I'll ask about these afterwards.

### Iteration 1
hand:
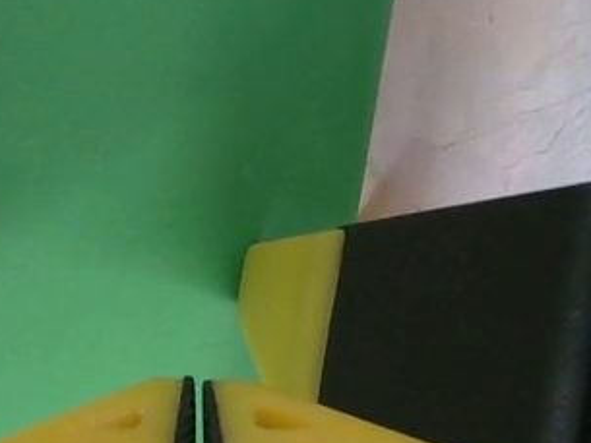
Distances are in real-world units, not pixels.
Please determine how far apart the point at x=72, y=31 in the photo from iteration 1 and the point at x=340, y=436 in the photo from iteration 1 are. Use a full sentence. The point at x=340, y=436 in the photo from iteration 1 lies at a distance from the point at x=72, y=31 in the photo from iteration 1 of about 6.9 cm.

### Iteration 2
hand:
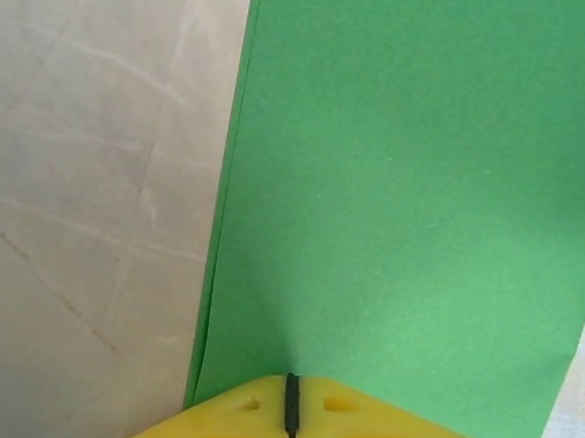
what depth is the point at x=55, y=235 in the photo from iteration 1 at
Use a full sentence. The distance between the lens and the point at x=55, y=235 in the photo from iteration 1 is 11.8 cm.
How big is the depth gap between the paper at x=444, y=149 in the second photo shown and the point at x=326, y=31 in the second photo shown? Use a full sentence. The extra depth of the paper at x=444, y=149 in the second photo shown over the point at x=326, y=31 in the second photo shown is 2.3 cm.
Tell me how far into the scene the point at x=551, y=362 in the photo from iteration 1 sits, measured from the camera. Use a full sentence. The point at x=551, y=362 in the photo from iteration 1 sits 10.6 cm from the camera.
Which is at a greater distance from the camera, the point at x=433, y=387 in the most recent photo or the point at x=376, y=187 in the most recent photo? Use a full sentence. Of the point at x=433, y=387 in the most recent photo and the point at x=376, y=187 in the most recent photo, the one with the larger depth is the point at x=433, y=387 in the most recent photo.
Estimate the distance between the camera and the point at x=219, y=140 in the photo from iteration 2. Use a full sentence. The range from the camera to the point at x=219, y=140 in the photo from iteration 2 is 6.7 cm.
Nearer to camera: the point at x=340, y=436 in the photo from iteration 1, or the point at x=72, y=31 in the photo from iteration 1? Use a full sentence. Checking the point at x=340, y=436 in the photo from iteration 1 against the point at x=72, y=31 in the photo from iteration 1, the one with less depth is the point at x=340, y=436 in the photo from iteration 1.
